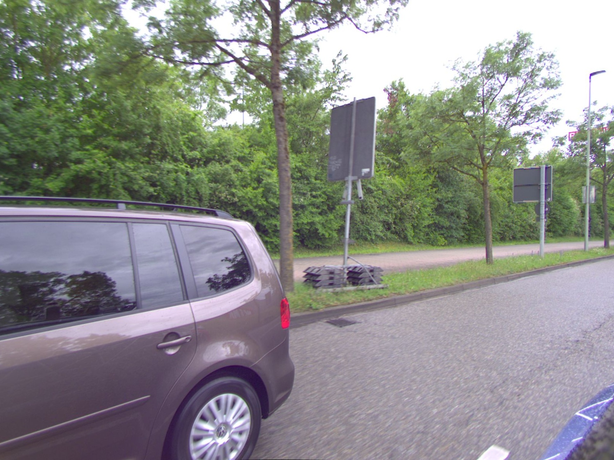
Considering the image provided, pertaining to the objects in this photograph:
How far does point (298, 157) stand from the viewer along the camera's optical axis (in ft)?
58.6

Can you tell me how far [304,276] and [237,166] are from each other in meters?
7.87

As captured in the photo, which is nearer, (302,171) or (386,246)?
(302,171)

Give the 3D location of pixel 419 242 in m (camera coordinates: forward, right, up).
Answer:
(25.44, 7.29, -0.74)

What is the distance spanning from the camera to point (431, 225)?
27.2 meters

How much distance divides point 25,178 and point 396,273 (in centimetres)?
1073

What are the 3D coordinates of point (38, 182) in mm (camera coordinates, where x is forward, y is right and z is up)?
(10362, -7632, 1310)

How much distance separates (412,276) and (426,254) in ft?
28.4

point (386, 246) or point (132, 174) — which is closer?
point (132, 174)

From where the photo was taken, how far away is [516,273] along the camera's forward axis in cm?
1247

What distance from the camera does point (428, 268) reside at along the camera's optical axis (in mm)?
11856

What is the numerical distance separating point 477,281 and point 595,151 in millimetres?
21437

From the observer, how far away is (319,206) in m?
18.7

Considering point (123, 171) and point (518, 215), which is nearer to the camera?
point (123, 171)

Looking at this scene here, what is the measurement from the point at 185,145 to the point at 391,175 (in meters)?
12.6

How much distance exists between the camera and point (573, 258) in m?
17.9

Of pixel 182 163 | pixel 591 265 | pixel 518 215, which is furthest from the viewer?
pixel 518 215

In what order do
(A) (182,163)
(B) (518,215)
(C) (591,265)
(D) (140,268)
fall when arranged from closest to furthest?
1. (D) (140,268)
2. (A) (182,163)
3. (C) (591,265)
4. (B) (518,215)

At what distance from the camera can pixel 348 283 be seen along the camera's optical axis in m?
8.13

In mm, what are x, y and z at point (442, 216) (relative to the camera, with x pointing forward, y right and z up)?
(26525, 9145, 933)

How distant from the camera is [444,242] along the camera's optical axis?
84.8ft

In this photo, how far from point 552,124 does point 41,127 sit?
15.2m

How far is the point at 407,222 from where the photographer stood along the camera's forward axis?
78.6 ft
